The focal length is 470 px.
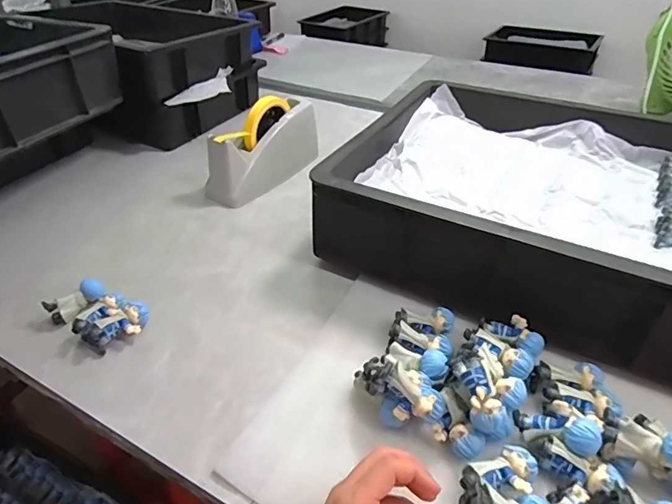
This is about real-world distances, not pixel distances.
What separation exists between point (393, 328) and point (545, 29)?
2.206m

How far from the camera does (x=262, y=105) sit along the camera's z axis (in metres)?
0.707

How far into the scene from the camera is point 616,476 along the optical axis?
363 millimetres

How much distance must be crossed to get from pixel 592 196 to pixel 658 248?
4.34 inches

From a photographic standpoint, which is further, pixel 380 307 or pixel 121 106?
pixel 121 106

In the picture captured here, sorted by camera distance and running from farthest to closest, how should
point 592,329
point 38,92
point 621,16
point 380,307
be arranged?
point 621,16 → point 38,92 → point 380,307 → point 592,329

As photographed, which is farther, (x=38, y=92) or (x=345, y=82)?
(x=345, y=82)

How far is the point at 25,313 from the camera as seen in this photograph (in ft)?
1.721

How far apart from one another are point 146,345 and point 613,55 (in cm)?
224.7

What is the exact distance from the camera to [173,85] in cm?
78.7

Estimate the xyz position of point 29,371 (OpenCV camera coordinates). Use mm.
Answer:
(-313, 121, 477)

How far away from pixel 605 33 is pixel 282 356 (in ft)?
7.101

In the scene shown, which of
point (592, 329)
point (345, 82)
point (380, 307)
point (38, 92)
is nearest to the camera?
point (592, 329)

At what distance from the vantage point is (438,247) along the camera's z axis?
49.4 centimetres

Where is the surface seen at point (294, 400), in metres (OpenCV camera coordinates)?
(-0.040, 0.137, 0.444)

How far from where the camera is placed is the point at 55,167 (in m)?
0.785

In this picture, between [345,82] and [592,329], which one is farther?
[345,82]

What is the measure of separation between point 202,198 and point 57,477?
26.88 inches

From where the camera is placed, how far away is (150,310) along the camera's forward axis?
1.730 feet

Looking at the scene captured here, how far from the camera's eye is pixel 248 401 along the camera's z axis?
449 mm

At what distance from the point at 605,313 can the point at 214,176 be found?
0.527 meters

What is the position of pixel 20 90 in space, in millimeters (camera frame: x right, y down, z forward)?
(-417, -214, 596)

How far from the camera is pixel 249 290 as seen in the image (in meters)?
0.571
